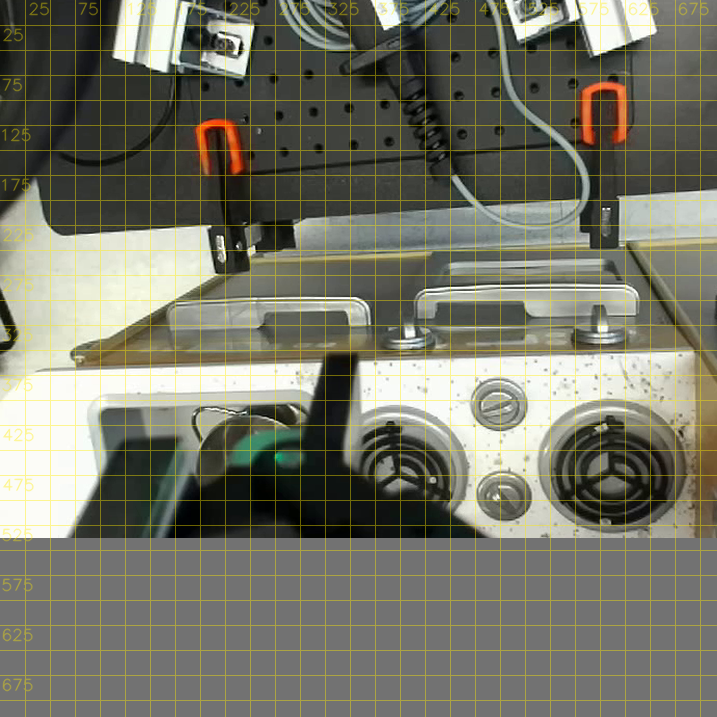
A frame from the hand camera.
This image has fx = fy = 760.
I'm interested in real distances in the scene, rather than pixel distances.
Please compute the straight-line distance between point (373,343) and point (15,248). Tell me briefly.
Best guess: 97.9 centimeters.
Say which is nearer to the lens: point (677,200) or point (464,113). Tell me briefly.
Point (464,113).
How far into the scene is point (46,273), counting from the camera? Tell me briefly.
Approximately 150.8 centimeters.
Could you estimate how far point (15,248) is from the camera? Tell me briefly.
Estimated at 150.2 centimeters.
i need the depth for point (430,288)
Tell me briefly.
Close to 84.5 centimeters.
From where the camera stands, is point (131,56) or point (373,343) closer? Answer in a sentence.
That would be point (131,56).
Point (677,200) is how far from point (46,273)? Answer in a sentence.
It's about 114.3 centimeters.
